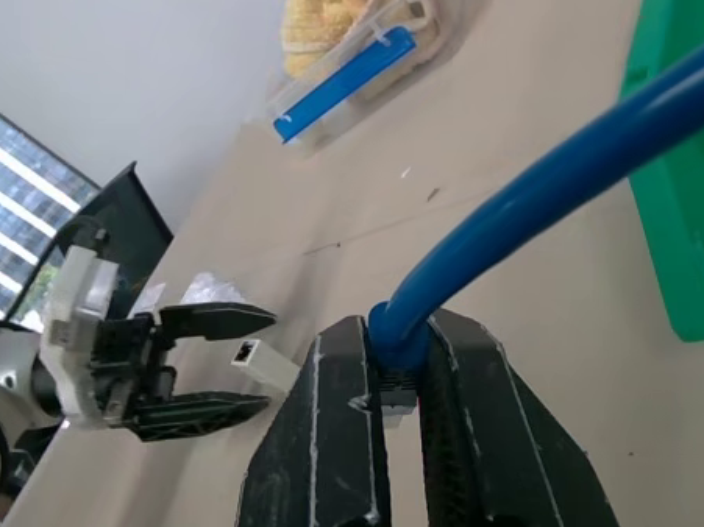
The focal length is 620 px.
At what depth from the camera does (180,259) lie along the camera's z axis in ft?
2.15

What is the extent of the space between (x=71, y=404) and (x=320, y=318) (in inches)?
5.70

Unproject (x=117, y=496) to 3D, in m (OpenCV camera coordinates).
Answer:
(-0.161, 0.161, 0.416)

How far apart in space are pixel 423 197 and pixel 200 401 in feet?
0.57

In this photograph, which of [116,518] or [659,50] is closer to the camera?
[659,50]

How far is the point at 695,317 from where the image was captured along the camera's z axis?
0.17 m

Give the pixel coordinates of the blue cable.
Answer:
[573, 162]

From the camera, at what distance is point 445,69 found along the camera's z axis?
0.46 metres

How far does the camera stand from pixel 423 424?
0.08 meters

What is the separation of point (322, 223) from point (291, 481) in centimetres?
39.8

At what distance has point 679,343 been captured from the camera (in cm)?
19.9

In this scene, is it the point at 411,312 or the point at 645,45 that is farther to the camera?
the point at 645,45

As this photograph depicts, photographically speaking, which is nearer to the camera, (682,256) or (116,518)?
(682,256)

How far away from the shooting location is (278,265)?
463 mm

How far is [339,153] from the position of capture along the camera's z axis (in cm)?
51.0

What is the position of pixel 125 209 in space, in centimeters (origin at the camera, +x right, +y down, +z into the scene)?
(-36.7, -8.7, 98.6)

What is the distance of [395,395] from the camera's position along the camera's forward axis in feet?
0.28

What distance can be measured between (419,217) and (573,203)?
0.30 m
